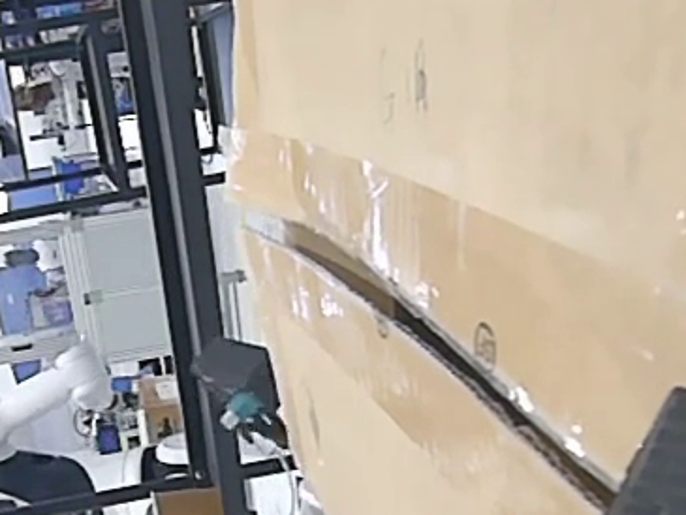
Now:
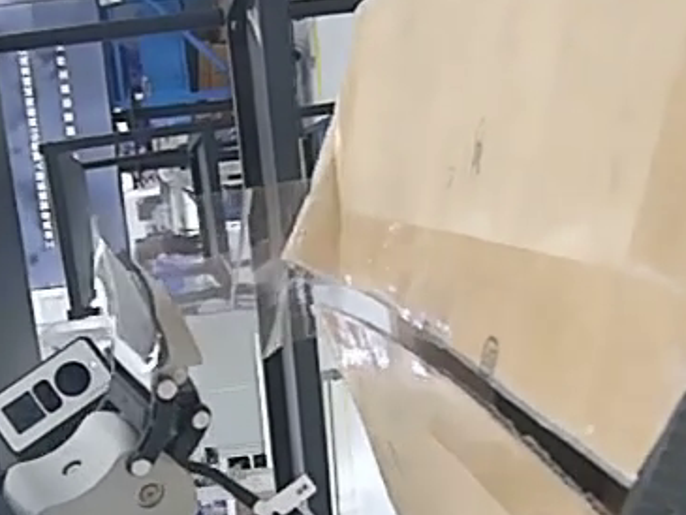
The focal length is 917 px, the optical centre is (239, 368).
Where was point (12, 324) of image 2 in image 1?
out of view
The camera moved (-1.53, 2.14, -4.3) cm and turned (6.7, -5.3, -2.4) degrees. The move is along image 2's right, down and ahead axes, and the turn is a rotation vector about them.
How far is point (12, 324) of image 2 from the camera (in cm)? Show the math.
Match in image 1: out of view, so can't triangulate
Depth by eye ≈ 97.2 cm
